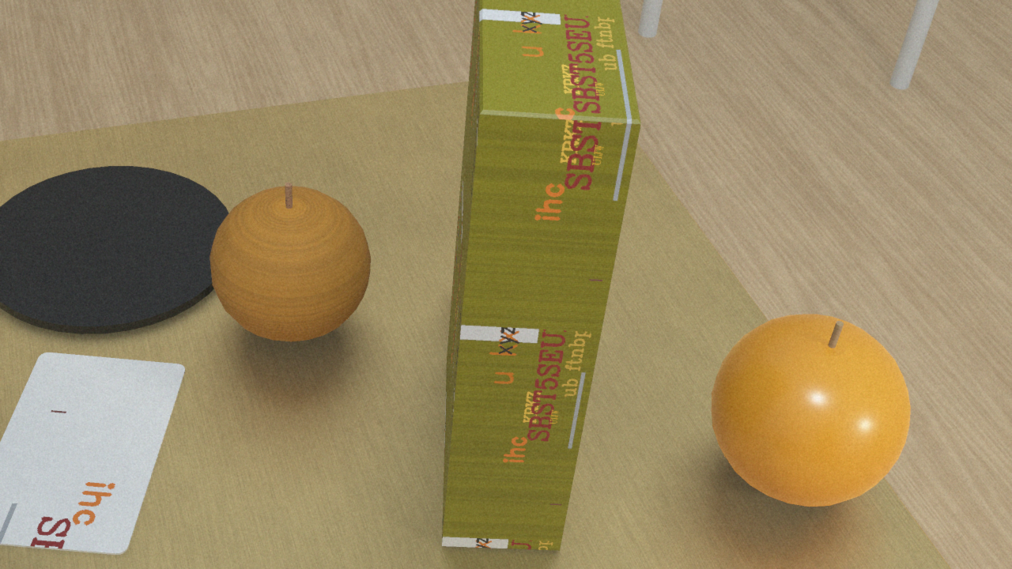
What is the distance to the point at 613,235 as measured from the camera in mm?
330

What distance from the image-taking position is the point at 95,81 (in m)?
1.69

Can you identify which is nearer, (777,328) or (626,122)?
(626,122)

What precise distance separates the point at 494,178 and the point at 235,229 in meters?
0.17

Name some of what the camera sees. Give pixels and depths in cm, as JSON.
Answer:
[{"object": "coaster", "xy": [107, 249], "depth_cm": 50.8}, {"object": "box", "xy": [532, 261], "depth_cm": 33.5}]

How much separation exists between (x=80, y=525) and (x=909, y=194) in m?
1.43

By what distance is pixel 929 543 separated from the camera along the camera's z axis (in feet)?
1.44

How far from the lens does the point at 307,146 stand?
1.899ft

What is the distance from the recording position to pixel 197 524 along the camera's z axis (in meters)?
0.42

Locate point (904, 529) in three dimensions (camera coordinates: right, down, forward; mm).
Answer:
(140, 86, 441)

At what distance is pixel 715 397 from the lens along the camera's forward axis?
433 millimetres

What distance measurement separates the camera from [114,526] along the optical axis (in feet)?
1.35

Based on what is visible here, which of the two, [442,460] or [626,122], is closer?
[626,122]

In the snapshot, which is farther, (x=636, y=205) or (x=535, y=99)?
(x=636, y=205)

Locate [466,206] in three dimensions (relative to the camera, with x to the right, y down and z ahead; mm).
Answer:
(-11, -22, 356)

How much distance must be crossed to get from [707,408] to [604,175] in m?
0.18

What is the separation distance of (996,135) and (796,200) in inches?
14.56

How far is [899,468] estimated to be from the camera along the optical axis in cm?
129.3
